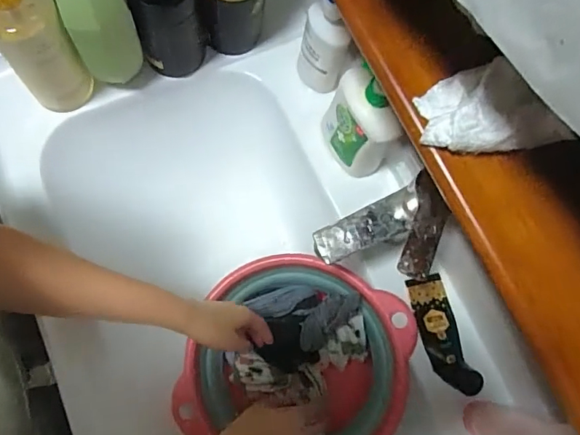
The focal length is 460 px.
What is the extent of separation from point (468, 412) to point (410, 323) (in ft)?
0.374

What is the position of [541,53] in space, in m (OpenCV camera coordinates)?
(0.107, -0.070, 0.205)

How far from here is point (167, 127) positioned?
69.5cm

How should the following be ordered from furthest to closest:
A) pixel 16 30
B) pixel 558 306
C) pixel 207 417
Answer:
pixel 207 417 → pixel 16 30 → pixel 558 306

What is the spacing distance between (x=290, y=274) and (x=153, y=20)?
1.190 feet

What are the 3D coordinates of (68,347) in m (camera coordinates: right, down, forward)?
(-0.266, 0.156, 0.537)

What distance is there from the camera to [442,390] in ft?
1.846

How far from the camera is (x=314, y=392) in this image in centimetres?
62.7

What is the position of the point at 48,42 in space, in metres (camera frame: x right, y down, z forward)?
(-0.258, -0.187, 0.475)

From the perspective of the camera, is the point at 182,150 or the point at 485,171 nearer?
the point at 485,171

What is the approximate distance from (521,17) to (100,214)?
0.664 metres

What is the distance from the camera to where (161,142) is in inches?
27.82

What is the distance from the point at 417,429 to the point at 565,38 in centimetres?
49.6

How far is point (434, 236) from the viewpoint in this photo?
0.442 m

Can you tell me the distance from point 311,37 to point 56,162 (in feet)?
1.355

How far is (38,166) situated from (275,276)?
0.387 meters

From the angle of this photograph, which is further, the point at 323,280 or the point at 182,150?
the point at 182,150

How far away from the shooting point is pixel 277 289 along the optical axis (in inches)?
24.99

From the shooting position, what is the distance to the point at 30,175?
66.0 cm

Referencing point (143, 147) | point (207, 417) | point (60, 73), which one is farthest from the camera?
point (143, 147)

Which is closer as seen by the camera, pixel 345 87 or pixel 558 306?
pixel 558 306

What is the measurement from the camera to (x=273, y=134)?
2.400 feet

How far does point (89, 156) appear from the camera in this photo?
0.682m
